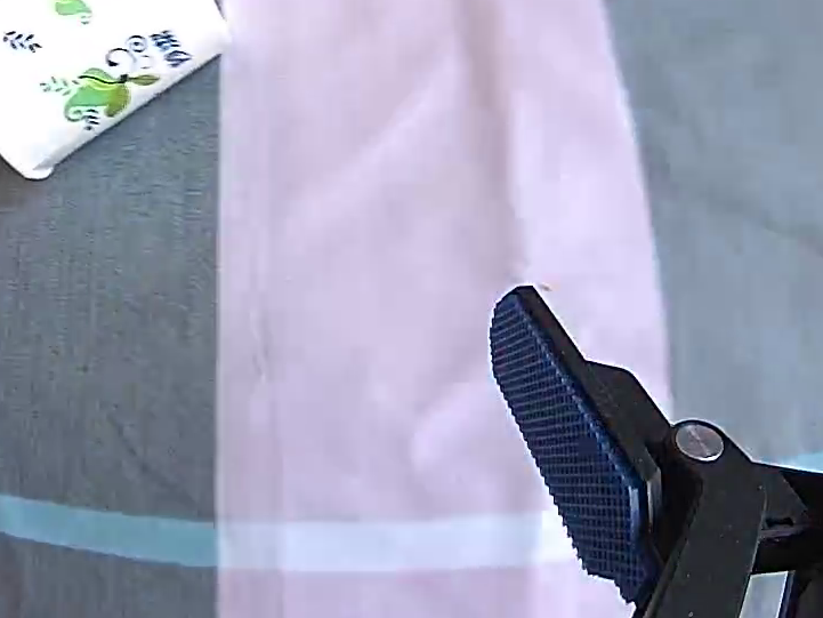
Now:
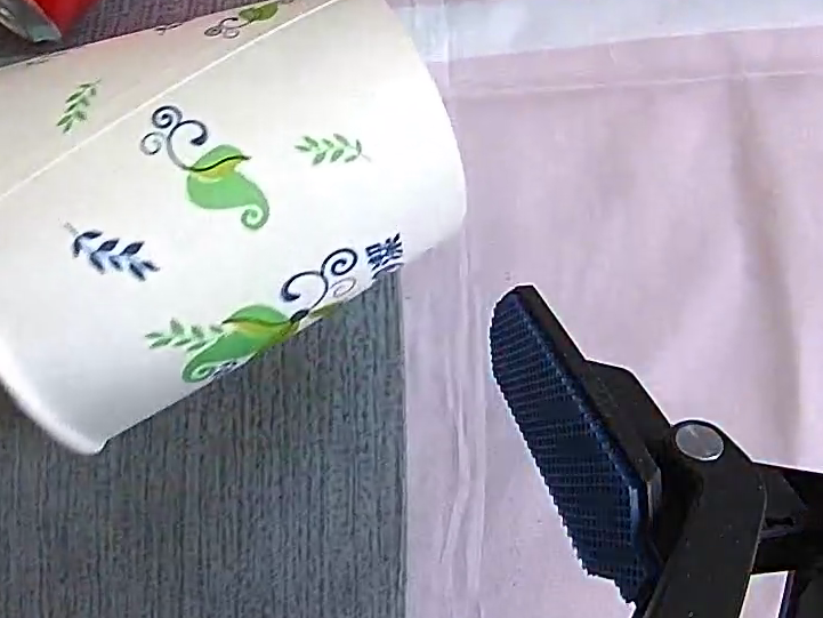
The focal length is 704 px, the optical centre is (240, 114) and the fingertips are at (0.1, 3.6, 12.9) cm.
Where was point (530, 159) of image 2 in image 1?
[304, 10]
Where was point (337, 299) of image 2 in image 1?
[145, 72]
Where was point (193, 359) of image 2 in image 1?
[67, 102]
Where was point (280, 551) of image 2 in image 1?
[145, 264]
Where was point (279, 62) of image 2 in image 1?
out of view
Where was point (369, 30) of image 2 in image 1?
out of view
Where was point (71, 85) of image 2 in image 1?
out of view
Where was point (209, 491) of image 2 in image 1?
[107, 225]
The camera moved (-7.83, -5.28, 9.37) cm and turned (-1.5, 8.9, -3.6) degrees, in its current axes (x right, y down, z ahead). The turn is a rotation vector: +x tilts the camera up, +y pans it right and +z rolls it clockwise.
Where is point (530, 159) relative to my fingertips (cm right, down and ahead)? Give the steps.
In image 1: (304, 10)
Lens distortion: large, but it has little effect on this depth
Corrected for the turn = (304, 10) rotated by (1.5, -8.9, 3.6) degrees = (202, -8)
Shift in x = 202 - 530 = -328 px
Pixels from centre = 202 - 240 = -38 px
Depth = (focal length · move right - pixels from centre · move ahead) / shift = (704 · (-7.83) - (-38) · 9.37) / (-328) = (-5512.32 - (-356.06)) / (-328) = -5156.26 / (-328) = 15.7 cm
Right of the camera ≈ 6.9 cm
Down from the camera ≈ 1.1 cm
Offset = (right, down, depth) - fingertips = (6.9, 1.1, 15.7) - (0.1, 3.6, 12.9) = (6.8, -2.5, 2.8) cm
Between the fingers? no
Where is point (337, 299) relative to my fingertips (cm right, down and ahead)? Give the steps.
In image 1: (145, 72)
Lens distortion: small
Corrected for the turn = (145, 72) rotated by (1.5, -8.9, 3.6) degrees = (34, 42)
Shift in x = 34 - 337 = -303 px
Pixels from centre = 34 - 240 = -206 px
Depth = (focal length · move right - pixels from centre · move ahead) / shift = (704 · (-7.83) - (-206) · 9.37) / (-303) = (-5512.32 - (-1930.22)) / (-303) = -3582.1 / (-303) = 11.8 cm
Right of the camera = (x - centre x) · depth / focal length = (337 - 240) · 11.8 / 704 = 1.6 cm
Down from the camera = (y - centre y) · depth / focal length = (299 - 114) · 11.8 / 704 = 3.1 cm
Offset = (right, down, depth) - fingertips = (1.6, 3.1, 11.8) - (0.1, 3.6, 12.9) = (1.5, -0.5, -1.1) cm
Between the fingers? yes
